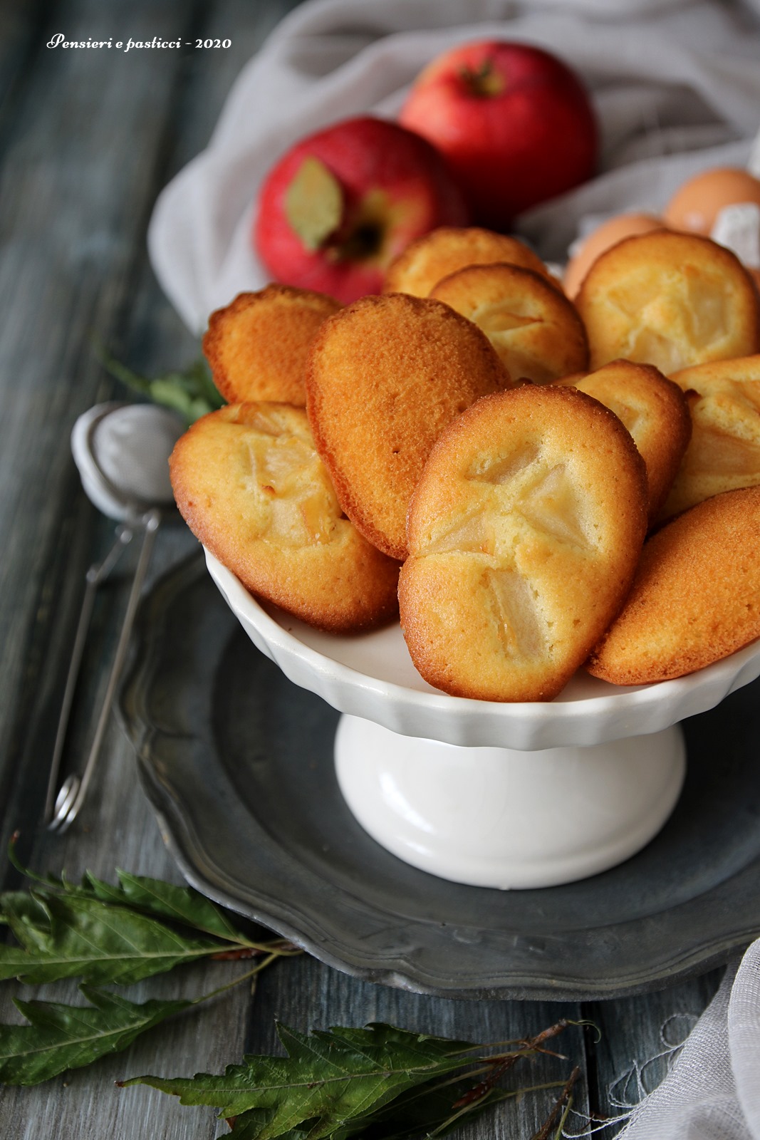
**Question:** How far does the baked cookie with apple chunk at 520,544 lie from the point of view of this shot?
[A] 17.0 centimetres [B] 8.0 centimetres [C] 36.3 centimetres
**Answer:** [C]

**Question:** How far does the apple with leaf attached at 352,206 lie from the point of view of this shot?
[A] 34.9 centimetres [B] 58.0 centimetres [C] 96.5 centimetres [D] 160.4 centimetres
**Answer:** [B]

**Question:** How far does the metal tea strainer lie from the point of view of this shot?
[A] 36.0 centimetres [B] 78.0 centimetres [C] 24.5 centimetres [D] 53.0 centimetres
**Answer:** [D]

